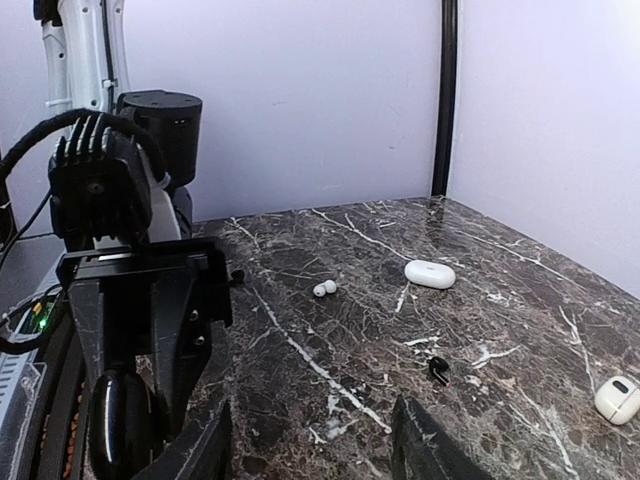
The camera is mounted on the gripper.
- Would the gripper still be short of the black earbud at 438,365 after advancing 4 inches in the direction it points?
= Yes.
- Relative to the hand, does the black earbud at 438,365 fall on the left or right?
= right
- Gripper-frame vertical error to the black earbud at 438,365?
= Down by 5.2 inches.
